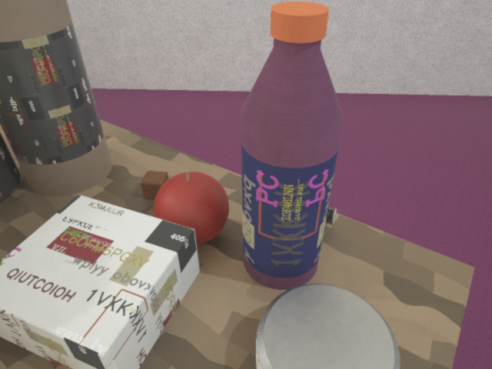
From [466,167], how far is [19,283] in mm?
2238

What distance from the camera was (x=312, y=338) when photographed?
0.223 m

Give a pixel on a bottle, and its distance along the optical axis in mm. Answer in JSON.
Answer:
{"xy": [289, 151], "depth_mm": 211}

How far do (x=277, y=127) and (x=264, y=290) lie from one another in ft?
0.469

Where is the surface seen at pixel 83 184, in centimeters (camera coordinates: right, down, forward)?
(-16.8, 0.0, 38.5)

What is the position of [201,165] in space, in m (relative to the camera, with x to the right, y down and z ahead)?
(-0.050, -0.021, 0.424)

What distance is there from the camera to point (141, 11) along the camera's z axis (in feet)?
8.159

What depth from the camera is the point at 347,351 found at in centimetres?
21.7

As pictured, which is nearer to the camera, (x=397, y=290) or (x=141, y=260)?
(x=141, y=260)

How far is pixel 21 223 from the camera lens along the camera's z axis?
13.87 inches

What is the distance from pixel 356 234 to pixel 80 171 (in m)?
0.277

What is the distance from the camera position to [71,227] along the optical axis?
277 millimetres

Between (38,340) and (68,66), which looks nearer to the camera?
(38,340)

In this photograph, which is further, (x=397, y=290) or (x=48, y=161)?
(x=48, y=161)

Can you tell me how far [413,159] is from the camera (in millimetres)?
2083

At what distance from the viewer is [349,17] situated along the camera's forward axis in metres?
2.436

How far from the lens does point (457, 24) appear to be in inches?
95.44

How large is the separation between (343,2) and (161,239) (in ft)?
8.298
